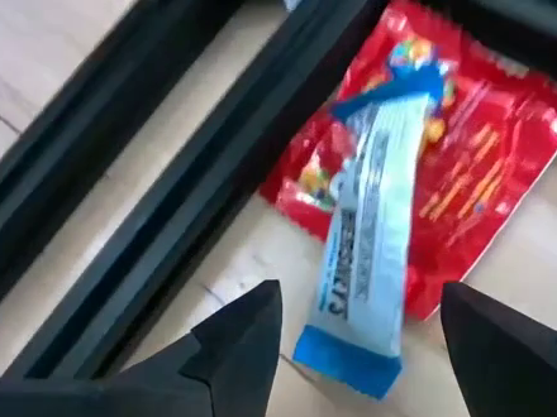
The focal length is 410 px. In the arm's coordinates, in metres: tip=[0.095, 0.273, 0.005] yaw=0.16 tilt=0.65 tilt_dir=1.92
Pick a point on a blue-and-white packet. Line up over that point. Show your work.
Blue-and-white packet: at (347, 346)
Going straight down, the gripper lands at: (367, 302)
Offset right in the picture ~ -0.006 m
Offset up in the picture ~ -0.012 m
Picture right, in the arm's axes = (cos(yaw), sin(yaw)) = (cos(0.16), sin(0.16)) = (0.987, 0.159)
Picture up, in the arm's axes = (-sin(yaw), cos(yaw)) = (-0.159, 0.987)
Move = offset right * picture right + offset up * picture up = -0.006 * (0.987, 0.159) + (-0.012) * (-0.159, 0.987) = (-0.004, -0.013) m
Goal = tip + move = (0.095, 0.273) + (-0.004, -0.013) = (0.091, 0.260) m
Distance to move = sqrt((-0.004)**2 + (-0.013)**2) = 0.014 m
Already lined up (within 0.02 m)? 0.014 < 0.02, so yes
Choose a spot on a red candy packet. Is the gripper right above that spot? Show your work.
Red candy packet: at (499, 126)
Going straight down, the gripper lands at: (367, 302)
Offset right in the picture ~ 0.042 m
Offset up in the picture ~ 0.052 m
Picture right, in the arm's axes = (cos(yaw), sin(yaw)) = (cos(0.16), sin(0.16)) = (0.987, 0.159)
Picture up, in the arm's axes = (-sin(yaw), cos(yaw)) = (-0.159, 0.987)
Move = offset right * picture right + offset up * picture up = 0.042 * (0.987, 0.159) + 0.052 * (-0.159, 0.987) = (0.033, 0.058) m
Goal = tip + move = (0.095, 0.273) + (0.033, 0.058) = (0.128, 0.331) m
Distance to move = sqrt(0.033**2 + 0.058**2) = 0.067 m
Lined up (within 0.02 m)? 0.067 >= 0.02, so no
